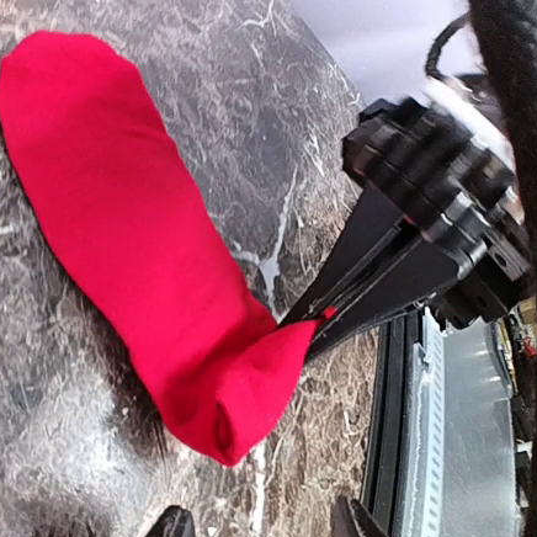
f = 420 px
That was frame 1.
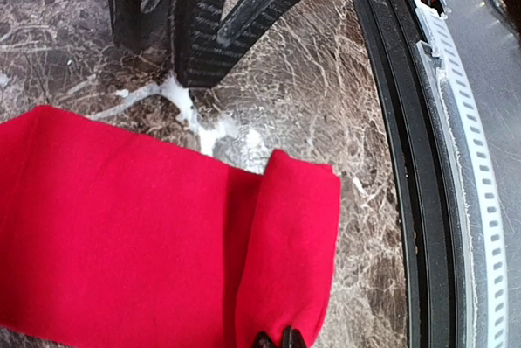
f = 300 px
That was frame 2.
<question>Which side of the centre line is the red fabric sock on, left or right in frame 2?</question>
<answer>left</answer>
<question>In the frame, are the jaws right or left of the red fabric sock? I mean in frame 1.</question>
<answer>right</answer>
